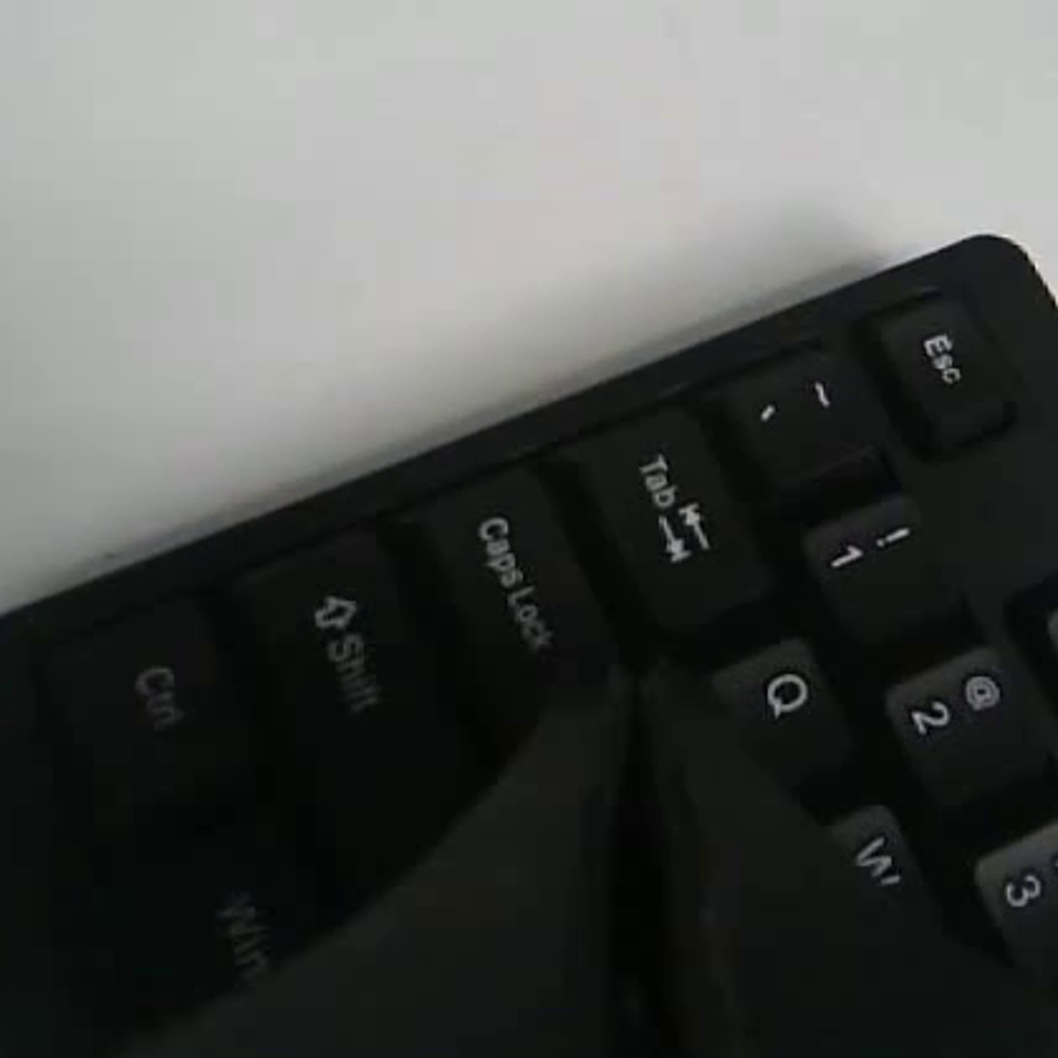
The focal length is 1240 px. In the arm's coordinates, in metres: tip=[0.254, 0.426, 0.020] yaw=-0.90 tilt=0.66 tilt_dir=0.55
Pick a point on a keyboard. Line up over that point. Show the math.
Keyboard: pixel (879, 508)
Where the gripper would land: (605, 826)
Error right in the picture ≈ 0.028 m
Error up in the picture ≈ 0.035 m
Picture right, in the arm's axes = (cos(yaw), sin(yaw)) = (cos(-0.90), sin(-0.90)) = (0.622, -0.783)
Picture up, in the arm's axes = (-sin(yaw), cos(yaw)) = (0.783, 0.622)
Move = error right × picture right + error up × picture up = 0.028 × (0.622, -0.783) + 0.035 × (0.783, 0.622) = (0.045, 0.000) m
Target = tip + move = (0.254, 0.426) + (0.045, 0.000) = (0.299, 0.426) m
Distance to move = √(0.045² + 0.000²) = 0.045 m
Lined up already (within 0.02 m)? 0.045 ≥ 0.02, so no
